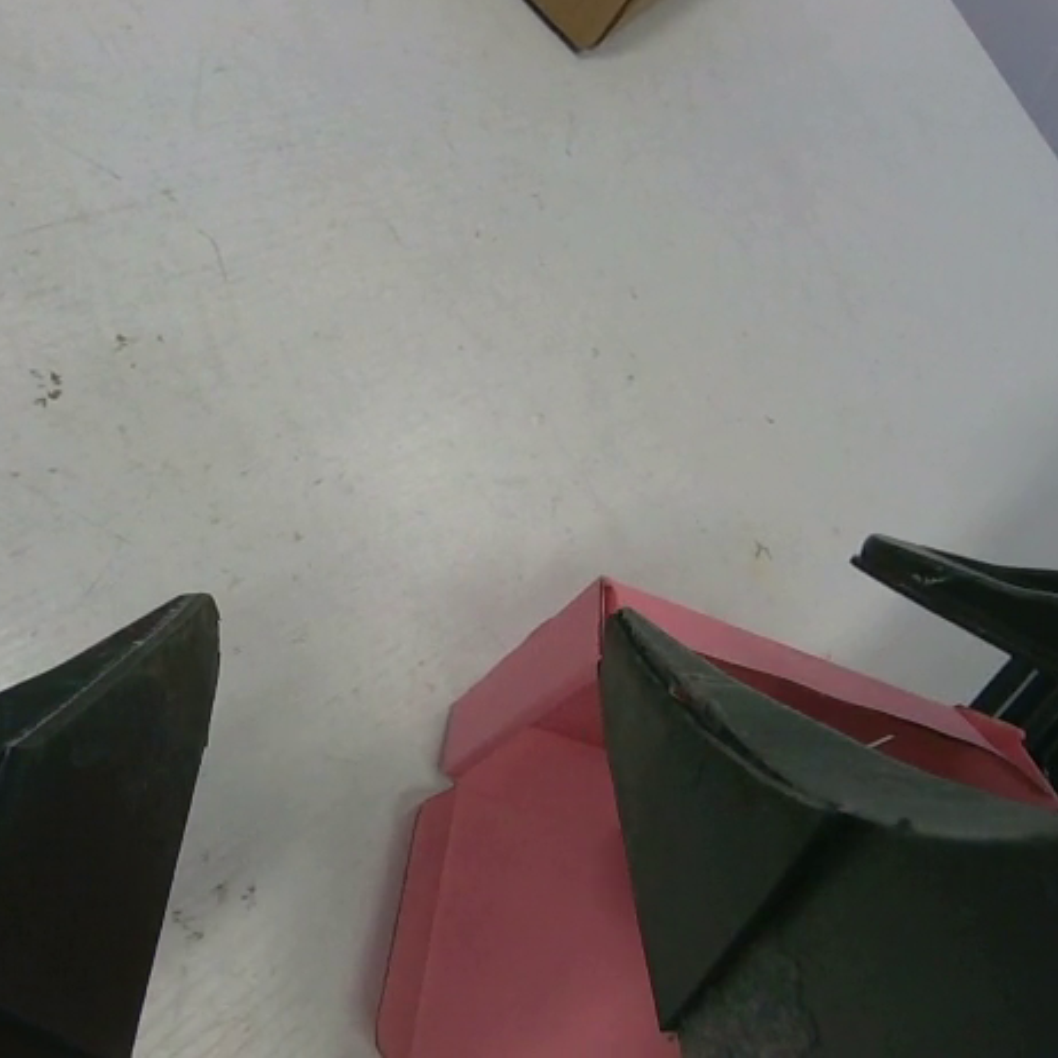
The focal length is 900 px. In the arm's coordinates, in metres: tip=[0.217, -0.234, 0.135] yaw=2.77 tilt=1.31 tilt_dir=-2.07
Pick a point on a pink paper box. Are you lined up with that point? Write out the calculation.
Pink paper box: pixel (518, 949)
Going straight down, the gripper lands at: (234, 726)
Offset right in the picture ≈ 0.084 m
Offset up in the picture ≈ -0.058 m
Picture right, in the arm's axes = (cos(yaw), sin(yaw)) = (cos(2.77), sin(2.77)) = (-0.932, 0.363)
Picture up, in the arm's axes = (-sin(yaw), cos(yaw)) = (-0.363, -0.932)
Move = offset right · picture right + offset up · picture up = 0.084 · (-0.932, 0.363) + (-0.058) · (-0.363, -0.932) = (-0.057, 0.085) m
New position = tip + move = (0.217, -0.234) + (-0.057, 0.085) = (0.160, -0.149) m
Length of the move = √((-0.057)² + 0.085²) = 0.102 m
Lined up (within 0.02 m)? 0.102 ≥ 0.02, so no
